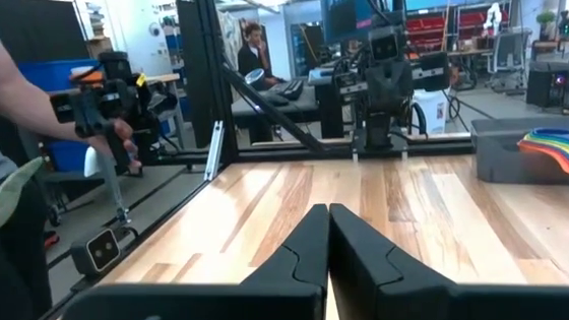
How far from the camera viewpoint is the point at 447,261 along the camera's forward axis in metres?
0.37

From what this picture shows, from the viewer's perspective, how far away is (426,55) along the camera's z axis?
0.55 metres

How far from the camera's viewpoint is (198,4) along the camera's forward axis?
71.1 cm

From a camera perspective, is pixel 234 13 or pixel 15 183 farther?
pixel 234 13

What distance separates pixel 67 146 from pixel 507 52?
5.25 meters

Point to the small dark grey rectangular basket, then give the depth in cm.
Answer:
[506, 163], 53.6 cm

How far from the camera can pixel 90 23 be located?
3429 mm

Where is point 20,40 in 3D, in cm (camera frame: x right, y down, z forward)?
(-187.0, -85.0, 241.7)

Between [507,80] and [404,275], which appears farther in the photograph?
[507,80]

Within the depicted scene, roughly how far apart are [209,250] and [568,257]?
0.43 meters

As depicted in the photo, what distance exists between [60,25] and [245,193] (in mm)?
2934

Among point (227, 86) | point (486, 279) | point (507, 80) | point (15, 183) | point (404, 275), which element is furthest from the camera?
point (507, 80)

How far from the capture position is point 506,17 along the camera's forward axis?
14.282 feet

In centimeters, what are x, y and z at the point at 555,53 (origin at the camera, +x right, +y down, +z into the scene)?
(355.4, -140.2, 415.5)

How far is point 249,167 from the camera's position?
0.77 metres

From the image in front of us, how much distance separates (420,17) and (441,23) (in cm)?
30.8

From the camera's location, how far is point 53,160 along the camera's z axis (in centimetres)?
239.2

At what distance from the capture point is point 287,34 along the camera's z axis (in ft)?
14.90
